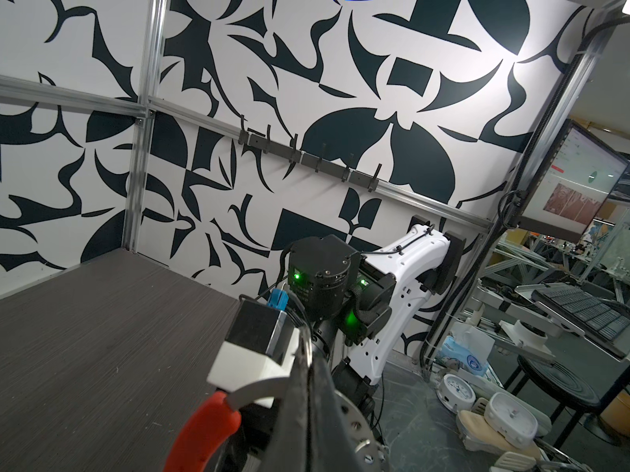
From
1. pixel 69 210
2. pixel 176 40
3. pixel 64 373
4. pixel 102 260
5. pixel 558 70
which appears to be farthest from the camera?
pixel 102 260

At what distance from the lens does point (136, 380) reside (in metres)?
0.50

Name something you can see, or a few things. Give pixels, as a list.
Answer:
- red segment [201,433]

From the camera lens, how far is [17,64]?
46.6cm

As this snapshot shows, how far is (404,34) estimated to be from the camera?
629 mm

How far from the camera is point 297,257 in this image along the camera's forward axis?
0.25m

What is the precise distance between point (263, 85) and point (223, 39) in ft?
0.52

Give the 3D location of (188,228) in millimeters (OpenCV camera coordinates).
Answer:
(-418, -24, 857)

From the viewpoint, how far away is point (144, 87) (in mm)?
732

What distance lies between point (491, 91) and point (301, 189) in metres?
0.52

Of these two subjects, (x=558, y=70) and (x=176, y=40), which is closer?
(x=558, y=70)

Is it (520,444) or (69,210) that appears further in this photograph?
(69,210)

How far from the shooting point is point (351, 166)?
0.73 meters

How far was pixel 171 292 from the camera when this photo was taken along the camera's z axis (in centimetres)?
74.4

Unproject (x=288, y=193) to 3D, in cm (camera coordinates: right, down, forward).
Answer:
(-8.0, -11.9, 77.2)

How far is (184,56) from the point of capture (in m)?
0.72

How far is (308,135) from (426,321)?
0.62 meters

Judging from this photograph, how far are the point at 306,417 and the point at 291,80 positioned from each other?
2.498 feet
